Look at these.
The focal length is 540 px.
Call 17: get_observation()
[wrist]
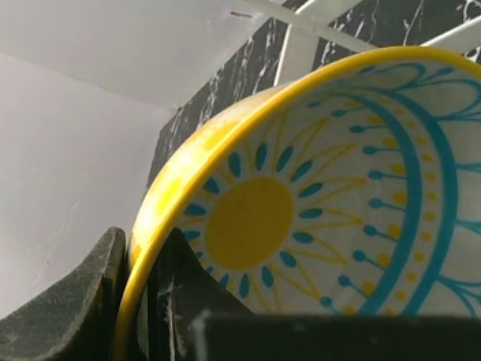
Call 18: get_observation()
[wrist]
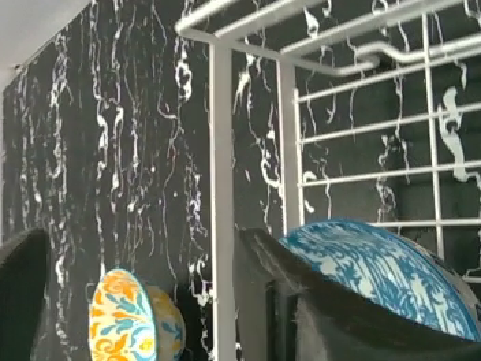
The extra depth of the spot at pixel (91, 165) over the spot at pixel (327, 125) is 28 centimeters.
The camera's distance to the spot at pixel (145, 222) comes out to 55 centimeters.
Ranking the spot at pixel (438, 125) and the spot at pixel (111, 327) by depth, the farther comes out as the spot at pixel (111, 327).
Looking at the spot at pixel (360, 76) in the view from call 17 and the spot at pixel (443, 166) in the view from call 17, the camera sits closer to the spot at pixel (360, 76) in the view from call 17.
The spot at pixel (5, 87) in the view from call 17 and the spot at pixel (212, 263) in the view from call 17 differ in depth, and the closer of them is the spot at pixel (212, 263) in the view from call 17.
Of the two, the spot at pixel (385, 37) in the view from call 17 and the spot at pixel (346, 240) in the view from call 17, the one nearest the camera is the spot at pixel (346, 240) in the view from call 17.
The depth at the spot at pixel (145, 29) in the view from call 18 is 57 centimeters.
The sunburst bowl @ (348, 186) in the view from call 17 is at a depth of 18 centimeters.
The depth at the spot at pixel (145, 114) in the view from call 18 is 56 centimeters.
